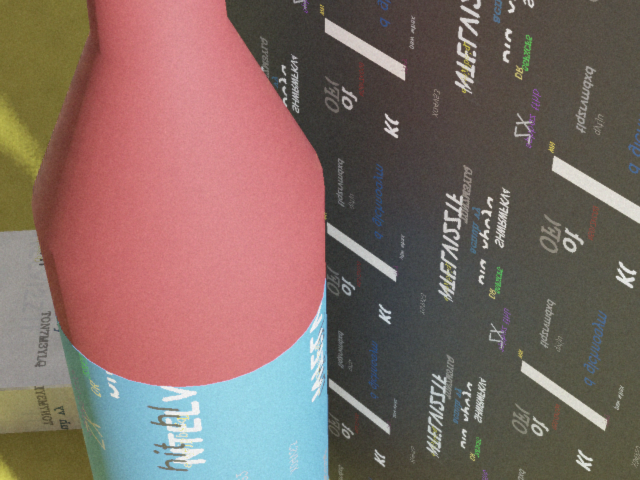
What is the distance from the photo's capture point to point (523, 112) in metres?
0.315

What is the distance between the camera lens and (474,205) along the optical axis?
1.143 feet

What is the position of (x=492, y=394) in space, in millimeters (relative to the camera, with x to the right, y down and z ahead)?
(50, 45, 391)

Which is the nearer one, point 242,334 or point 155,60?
point 155,60

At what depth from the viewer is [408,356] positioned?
415 millimetres

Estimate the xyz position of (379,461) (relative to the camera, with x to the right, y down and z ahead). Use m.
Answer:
(0.021, 0.077, 0.468)

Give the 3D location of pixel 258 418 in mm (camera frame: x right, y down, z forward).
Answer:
(-17, 49, 369)

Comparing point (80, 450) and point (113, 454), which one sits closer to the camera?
point (113, 454)

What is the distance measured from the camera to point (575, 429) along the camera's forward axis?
36.9cm

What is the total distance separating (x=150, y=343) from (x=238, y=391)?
31 millimetres

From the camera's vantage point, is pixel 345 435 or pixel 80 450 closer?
pixel 345 435

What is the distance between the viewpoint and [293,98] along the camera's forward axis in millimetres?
385

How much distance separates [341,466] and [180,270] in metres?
0.192

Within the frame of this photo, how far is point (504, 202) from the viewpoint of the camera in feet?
1.111

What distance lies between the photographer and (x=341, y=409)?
0.468 m

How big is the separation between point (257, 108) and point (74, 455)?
240mm

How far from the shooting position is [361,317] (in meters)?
0.424

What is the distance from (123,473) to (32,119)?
0.999 ft

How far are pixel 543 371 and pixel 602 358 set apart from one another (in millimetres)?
26

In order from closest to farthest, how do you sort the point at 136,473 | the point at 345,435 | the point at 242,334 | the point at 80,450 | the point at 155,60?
1. the point at 155,60
2. the point at 242,334
3. the point at 136,473
4. the point at 345,435
5. the point at 80,450

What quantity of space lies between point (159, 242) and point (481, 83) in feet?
0.280

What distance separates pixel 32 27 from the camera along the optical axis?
0.705m

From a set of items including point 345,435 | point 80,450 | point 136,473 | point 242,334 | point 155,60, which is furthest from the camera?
point 80,450
